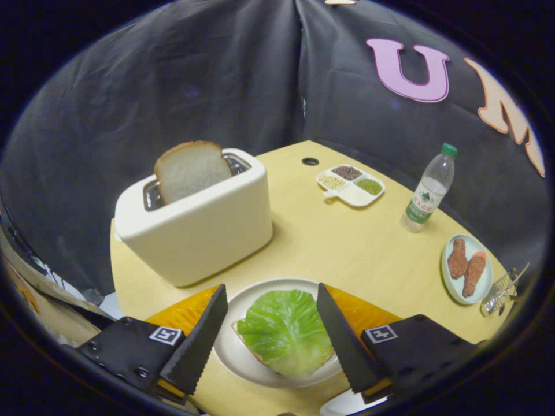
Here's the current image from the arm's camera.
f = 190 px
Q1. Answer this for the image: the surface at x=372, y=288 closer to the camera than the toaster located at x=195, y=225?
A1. no

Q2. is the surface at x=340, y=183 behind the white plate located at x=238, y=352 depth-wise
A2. yes

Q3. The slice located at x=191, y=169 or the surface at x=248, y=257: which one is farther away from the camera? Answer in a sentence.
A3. The more distant is the surface at x=248, y=257.

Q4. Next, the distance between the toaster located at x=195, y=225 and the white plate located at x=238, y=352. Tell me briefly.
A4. approx 19.9 centimetres

